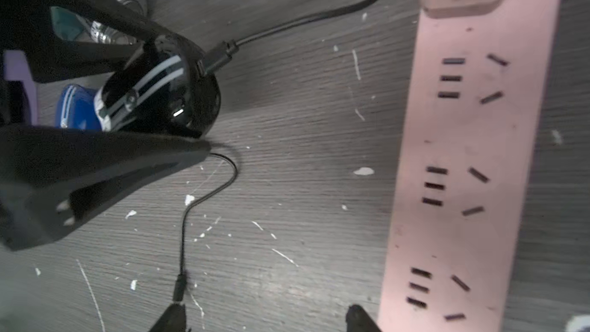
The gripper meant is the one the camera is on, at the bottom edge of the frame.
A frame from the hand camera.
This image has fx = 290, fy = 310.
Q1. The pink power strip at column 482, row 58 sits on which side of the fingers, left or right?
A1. Right.

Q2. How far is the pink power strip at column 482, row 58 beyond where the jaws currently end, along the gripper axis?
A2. Around 5.7 centimeters.

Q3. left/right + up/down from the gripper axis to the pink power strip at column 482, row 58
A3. Right: 8.3 centimeters and up: 6.8 centimeters.

